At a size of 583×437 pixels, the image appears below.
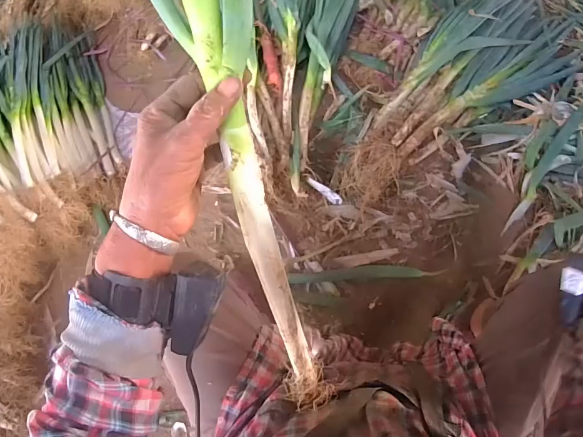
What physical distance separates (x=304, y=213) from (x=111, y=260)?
71.5 centimetres

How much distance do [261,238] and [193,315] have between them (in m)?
0.089

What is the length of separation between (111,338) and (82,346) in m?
0.026

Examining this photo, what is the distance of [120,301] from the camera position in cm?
24.3

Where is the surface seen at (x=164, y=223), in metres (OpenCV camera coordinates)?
(-0.087, 0.003, 0.255)

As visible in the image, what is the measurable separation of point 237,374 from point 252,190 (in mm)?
270

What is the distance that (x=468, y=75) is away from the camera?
3.143ft

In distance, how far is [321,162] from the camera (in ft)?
3.253

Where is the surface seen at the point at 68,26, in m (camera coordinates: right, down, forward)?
(-0.911, -0.816, 1.259)

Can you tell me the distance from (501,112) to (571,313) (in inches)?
33.45

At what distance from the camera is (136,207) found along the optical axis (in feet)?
0.796

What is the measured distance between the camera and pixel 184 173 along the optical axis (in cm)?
24.7

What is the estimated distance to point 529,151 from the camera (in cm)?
85.9

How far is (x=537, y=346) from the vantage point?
0.382 metres

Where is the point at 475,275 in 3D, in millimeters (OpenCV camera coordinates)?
(440, 131, 836)

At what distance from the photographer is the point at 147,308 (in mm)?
257

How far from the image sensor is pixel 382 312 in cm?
84.2

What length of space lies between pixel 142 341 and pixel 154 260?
5.9cm
